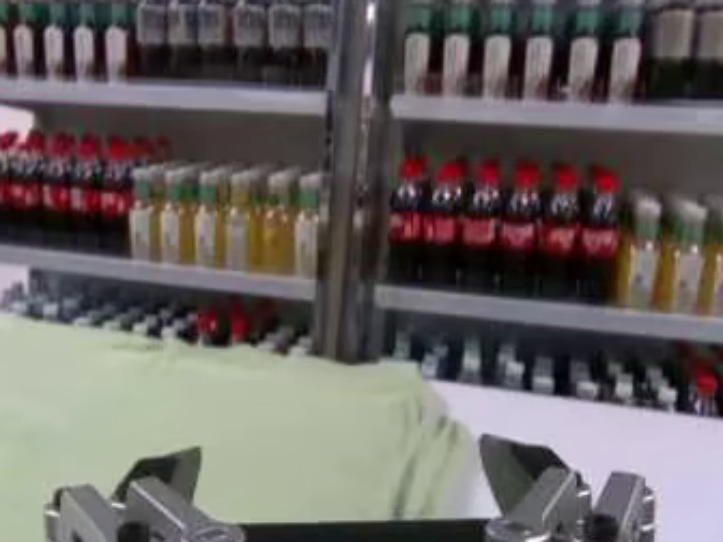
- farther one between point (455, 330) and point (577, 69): point (455, 330)
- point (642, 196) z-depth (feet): 4
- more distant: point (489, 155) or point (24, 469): point (489, 155)
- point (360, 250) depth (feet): 4
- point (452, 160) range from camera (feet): 5
